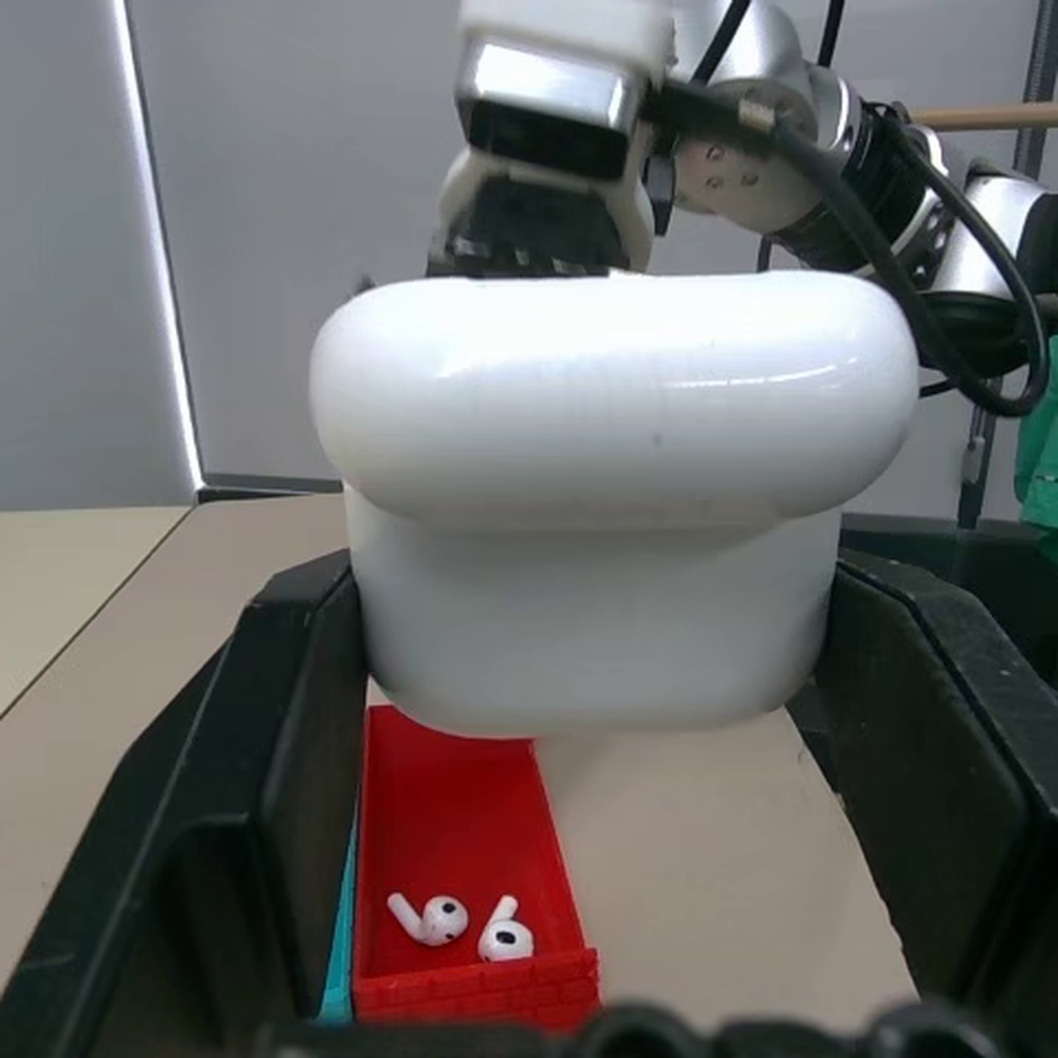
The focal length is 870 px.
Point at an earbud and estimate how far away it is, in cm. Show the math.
Location: (441, 924)
Opposite edges: (394, 918), (465, 921)
Size in pixels = sqrt((465 - 394)**2 + (921 - 918)**2) = 71 px
Physical size ~ 2.3 cm
Depth = focal length * physical size / size in pixels = 870 * 2.3 / 71 = 28.2 cm
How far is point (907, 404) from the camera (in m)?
0.072
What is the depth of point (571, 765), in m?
0.358
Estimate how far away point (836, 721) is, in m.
0.090
